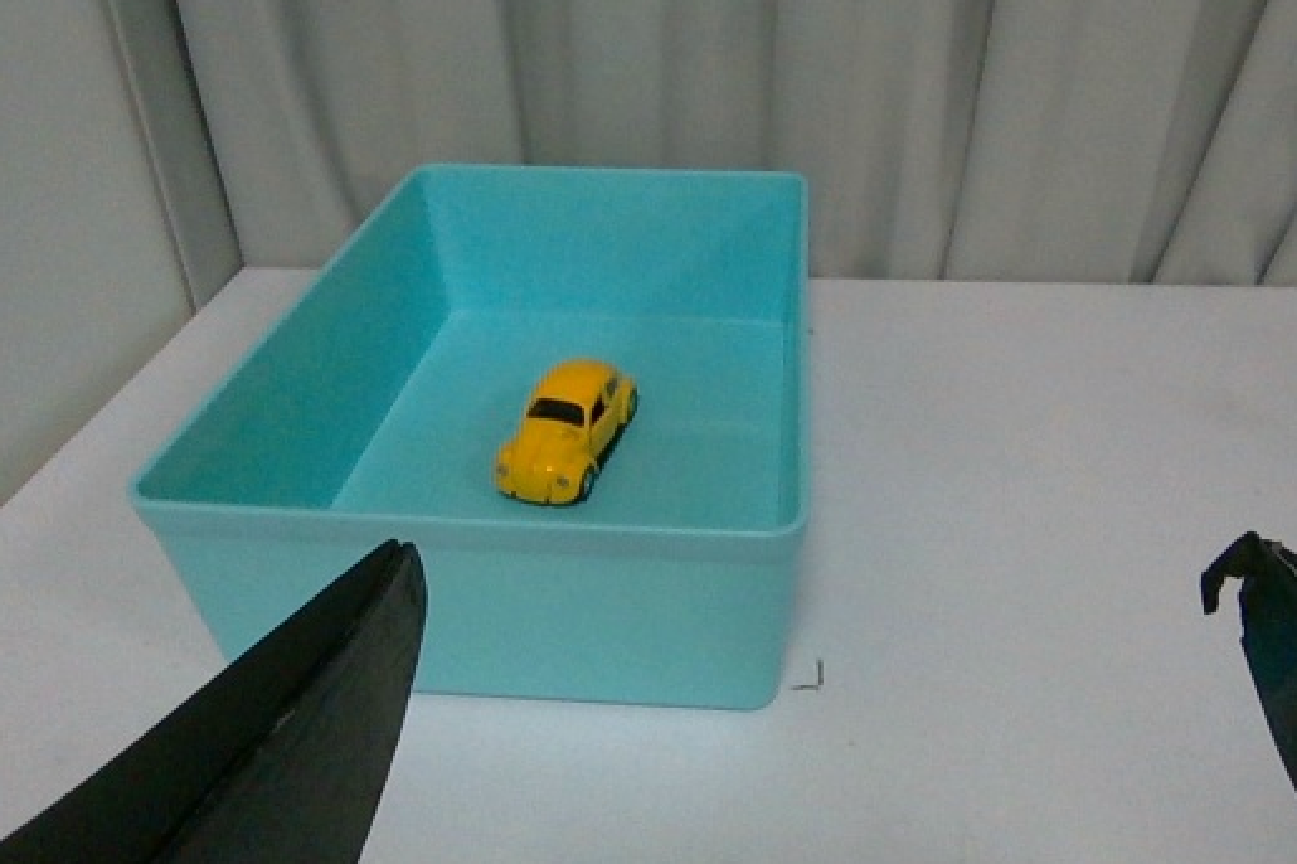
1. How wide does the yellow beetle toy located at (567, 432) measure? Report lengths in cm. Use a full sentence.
The yellow beetle toy located at (567, 432) is approximately 4.2 centimeters in width.
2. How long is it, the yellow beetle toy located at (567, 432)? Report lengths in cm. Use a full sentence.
In real life, the yellow beetle toy located at (567, 432) is about 8.0 centimeters long.
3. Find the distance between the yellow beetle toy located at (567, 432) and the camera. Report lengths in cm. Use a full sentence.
In camera coordinates, the yellow beetle toy located at (567, 432) has a depth of 47.7 centimeters.
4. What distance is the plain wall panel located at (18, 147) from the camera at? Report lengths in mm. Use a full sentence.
The depth of the plain wall panel located at (18, 147) is 504 millimeters.
